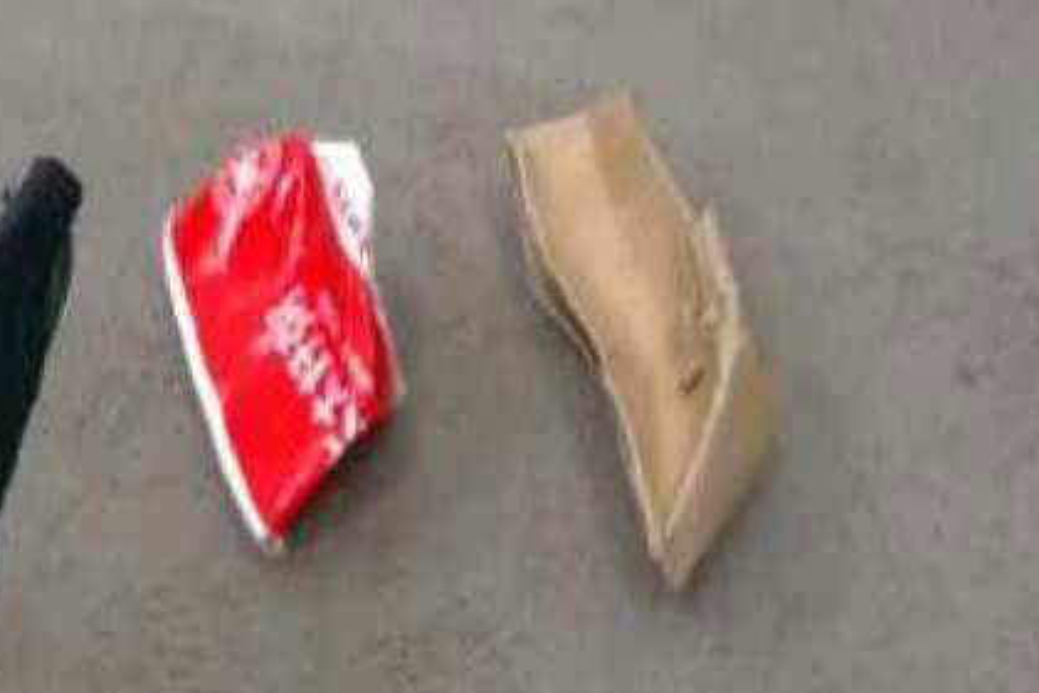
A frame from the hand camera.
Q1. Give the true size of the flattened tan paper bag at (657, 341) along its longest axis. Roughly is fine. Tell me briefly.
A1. 19 centimeters or so.

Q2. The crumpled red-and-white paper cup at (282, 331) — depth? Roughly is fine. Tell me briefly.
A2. Maybe 51 centimeters.

